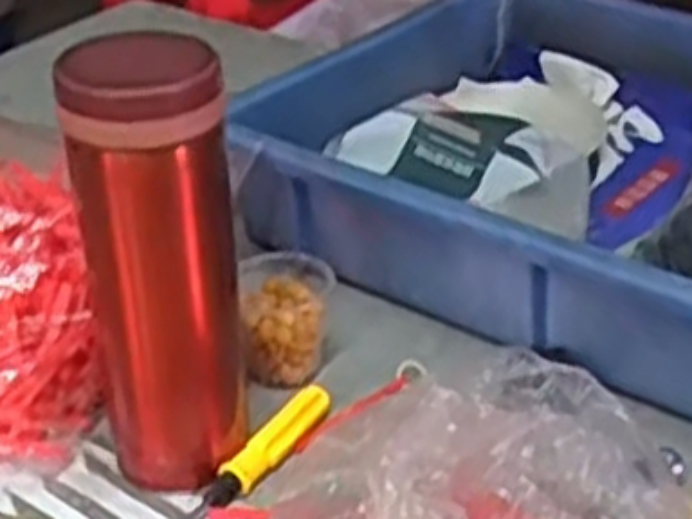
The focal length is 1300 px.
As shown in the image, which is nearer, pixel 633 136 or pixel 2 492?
pixel 2 492

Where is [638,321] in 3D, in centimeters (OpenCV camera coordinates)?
(13.0, 2.7, 56.7)

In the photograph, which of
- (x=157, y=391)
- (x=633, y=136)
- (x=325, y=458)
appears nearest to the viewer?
(x=325, y=458)

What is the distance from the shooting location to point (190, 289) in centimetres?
52.9

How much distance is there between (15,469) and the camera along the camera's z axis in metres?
0.574

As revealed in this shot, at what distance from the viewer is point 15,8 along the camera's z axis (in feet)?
8.828

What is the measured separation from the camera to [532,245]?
1.902 ft

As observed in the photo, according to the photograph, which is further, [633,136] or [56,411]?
[633,136]

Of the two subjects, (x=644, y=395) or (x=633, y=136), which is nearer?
(x=644, y=395)

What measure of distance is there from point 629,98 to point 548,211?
19.0 cm

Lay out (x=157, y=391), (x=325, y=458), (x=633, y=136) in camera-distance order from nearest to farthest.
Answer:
(x=325, y=458), (x=157, y=391), (x=633, y=136)

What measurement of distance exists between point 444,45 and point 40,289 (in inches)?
14.96

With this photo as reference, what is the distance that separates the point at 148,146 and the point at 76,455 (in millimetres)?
172

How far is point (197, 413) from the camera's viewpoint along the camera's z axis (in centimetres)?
55.7

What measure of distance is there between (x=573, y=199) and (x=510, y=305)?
92 mm

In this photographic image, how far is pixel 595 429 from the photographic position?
1.582 feet

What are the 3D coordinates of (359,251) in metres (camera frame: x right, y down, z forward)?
(0.007, -0.004, 0.676)

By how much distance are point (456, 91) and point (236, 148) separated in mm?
233

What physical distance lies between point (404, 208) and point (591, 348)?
0.372 feet

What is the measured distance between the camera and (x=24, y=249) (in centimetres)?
58.9

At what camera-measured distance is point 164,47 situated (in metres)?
0.493

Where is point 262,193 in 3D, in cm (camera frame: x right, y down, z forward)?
(-4.4, -3.5, 70.1)

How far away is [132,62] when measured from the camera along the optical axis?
1.580ft
